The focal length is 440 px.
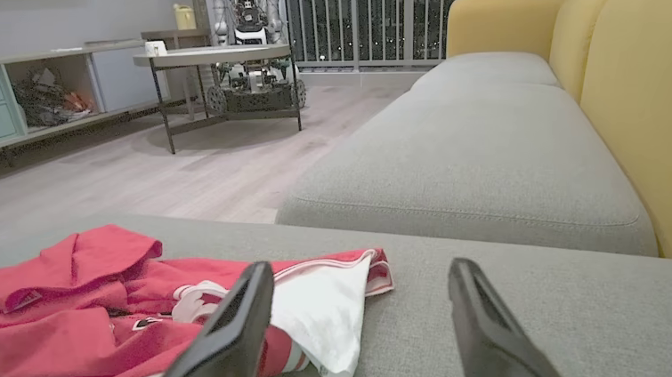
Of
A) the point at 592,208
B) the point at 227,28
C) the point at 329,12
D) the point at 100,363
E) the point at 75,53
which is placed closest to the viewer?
the point at 100,363

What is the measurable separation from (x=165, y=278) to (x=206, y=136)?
2128mm

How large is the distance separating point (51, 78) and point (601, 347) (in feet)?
9.017

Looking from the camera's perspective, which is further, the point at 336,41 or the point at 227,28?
the point at 336,41

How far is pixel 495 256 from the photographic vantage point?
0.397 metres

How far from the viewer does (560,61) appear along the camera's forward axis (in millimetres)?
1727

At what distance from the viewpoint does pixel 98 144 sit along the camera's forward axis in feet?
7.933

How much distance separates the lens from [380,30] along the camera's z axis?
3.403m

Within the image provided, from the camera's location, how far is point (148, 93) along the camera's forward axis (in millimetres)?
2587

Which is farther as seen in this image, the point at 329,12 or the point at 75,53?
the point at 329,12

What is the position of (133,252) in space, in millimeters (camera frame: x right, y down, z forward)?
(-172, 55, 387)

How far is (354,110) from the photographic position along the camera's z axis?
8.919 feet

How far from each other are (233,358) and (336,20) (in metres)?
3.665

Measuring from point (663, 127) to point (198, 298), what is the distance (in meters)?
0.666

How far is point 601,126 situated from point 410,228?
638 millimetres

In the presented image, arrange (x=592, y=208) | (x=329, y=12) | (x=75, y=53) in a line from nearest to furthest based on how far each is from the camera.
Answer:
1. (x=592, y=208)
2. (x=75, y=53)
3. (x=329, y=12)

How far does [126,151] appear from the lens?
2233 mm

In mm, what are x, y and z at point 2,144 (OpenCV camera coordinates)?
(-1442, -191, 1953)

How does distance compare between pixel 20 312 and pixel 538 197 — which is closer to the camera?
pixel 20 312

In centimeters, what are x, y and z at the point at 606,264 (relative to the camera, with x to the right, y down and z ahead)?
(23.7, 6.7, 37.5)

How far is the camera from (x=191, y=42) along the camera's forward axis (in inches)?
112.83

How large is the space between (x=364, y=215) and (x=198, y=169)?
1402mm

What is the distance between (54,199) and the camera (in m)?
1.709
